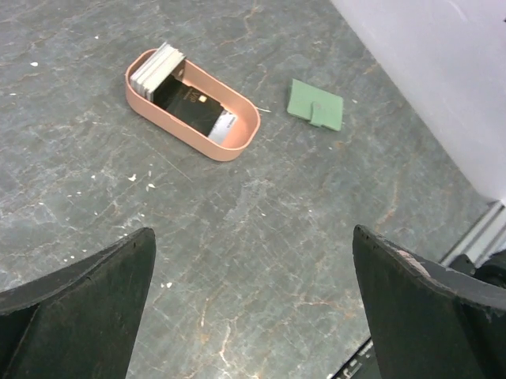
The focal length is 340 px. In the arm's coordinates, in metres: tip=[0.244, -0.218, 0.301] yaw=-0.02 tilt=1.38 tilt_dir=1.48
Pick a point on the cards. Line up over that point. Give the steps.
Cards: pixel (188, 106)
Where the gripper would land: (162, 317)
Offset right in the picture ≈ -0.001 m
Offset up in the picture ≈ 0.292 m
Picture right, in the arm's axes = (cos(yaw), sin(yaw)) = (cos(-0.02), sin(-0.02)) = (1.000, -0.020)
Picture up, in the arm's axes = (-sin(yaw), cos(yaw)) = (0.020, 1.000)
Move = offset right × picture right + offset up × picture up = -0.001 × (1.000, -0.020) + 0.292 × (0.020, 1.000) = (0.005, 0.292) m
New position = tip + move = (0.244, -0.218) + (0.005, 0.292) = (0.249, 0.074) m
Length of the move = √(0.005² + 0.292²) = 0.292 m
Lined up before moving (within 0.02 m)? 0.292 ≥ 0.02, so no
